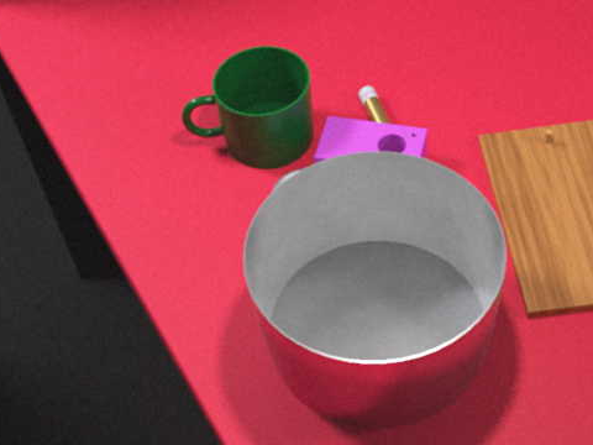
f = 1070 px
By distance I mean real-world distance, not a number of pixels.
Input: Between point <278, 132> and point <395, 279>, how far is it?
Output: 192 mm
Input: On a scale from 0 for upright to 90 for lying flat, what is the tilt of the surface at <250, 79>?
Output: 2 degrees
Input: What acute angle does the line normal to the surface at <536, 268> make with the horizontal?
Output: 90 degrees
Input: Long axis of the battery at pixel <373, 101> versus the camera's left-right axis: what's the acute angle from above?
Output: 74 degrees
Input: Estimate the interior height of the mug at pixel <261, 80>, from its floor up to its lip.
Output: 79 mm
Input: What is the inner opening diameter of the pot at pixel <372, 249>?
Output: 213 mm
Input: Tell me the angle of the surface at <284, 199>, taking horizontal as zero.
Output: 88 degrees
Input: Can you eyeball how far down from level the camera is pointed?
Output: 52 degrees
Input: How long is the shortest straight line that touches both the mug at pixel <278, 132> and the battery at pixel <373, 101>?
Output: 57 mm
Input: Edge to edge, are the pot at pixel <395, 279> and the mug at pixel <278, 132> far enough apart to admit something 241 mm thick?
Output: no
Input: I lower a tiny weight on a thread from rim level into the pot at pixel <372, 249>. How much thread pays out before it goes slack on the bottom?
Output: 120 mm
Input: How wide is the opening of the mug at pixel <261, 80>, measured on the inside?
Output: 95 mm
